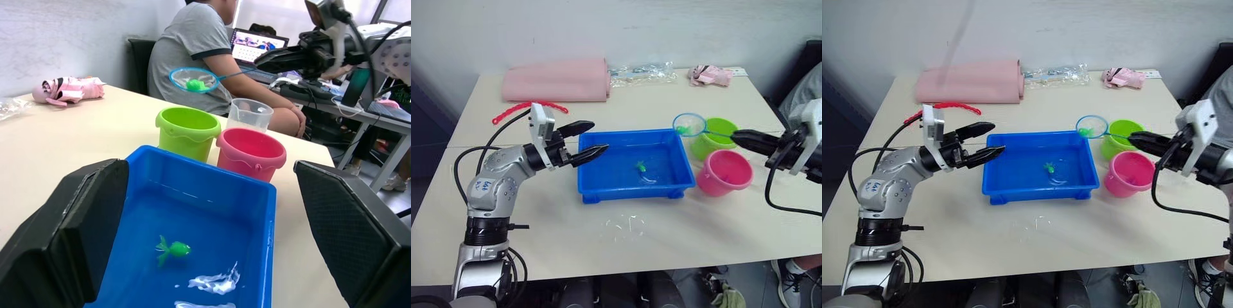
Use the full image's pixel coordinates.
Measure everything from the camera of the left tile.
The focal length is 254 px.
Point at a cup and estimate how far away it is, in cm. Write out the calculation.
Pixel: (249, 115)
Opposite edges: (229, 112), (269, 120)
Size in pixels = sqrt((269 - 229)**2 + (120 - 112)**2) = 41 px
Actual size ~ 9.3 cm
Depth = focal length * actual size / size in pixels = 254 * 9.3 / 41 = 57.6 cm
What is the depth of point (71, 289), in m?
0.063
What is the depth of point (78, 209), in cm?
6.2
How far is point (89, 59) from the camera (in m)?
0.818
